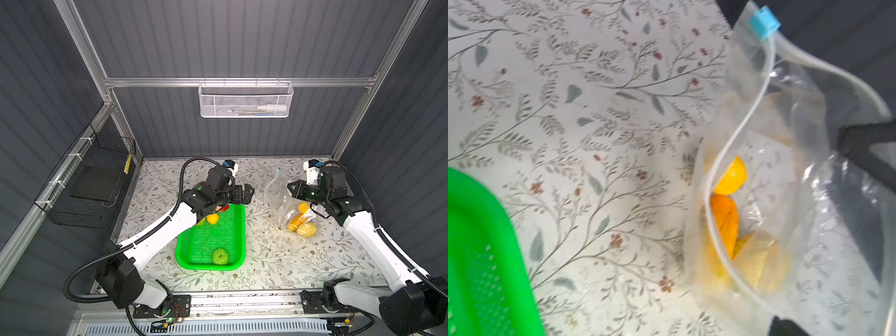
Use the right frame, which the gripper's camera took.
The z-distance from the camera to the light-blue slider located at (x=764, y=23) is 7 inches.
From where the picture was taken, point (x=463, y=163) is about 12 inches away.
Of the two, point (x=617, y=329) and point (x=829, y=148), the farther is point (x=617, y=329).
In the depth comparison of point (x=727, y=202) and point (x=649, y=328), the closer one is point (x=649, y=328).
